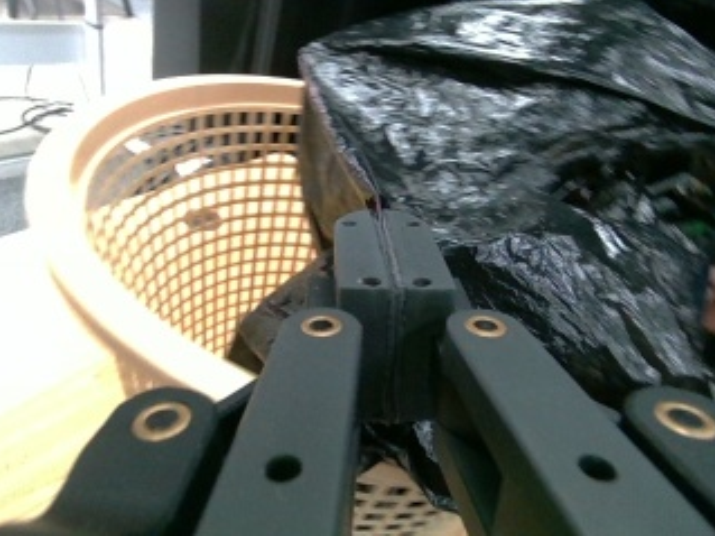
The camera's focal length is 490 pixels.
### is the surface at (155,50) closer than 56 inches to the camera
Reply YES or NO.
NO

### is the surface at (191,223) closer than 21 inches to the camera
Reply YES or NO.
YES

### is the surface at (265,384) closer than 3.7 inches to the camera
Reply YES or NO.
YES

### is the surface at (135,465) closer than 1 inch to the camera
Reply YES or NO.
NO

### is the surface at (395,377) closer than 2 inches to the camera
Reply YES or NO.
NO

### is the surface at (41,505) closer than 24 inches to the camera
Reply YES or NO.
YES

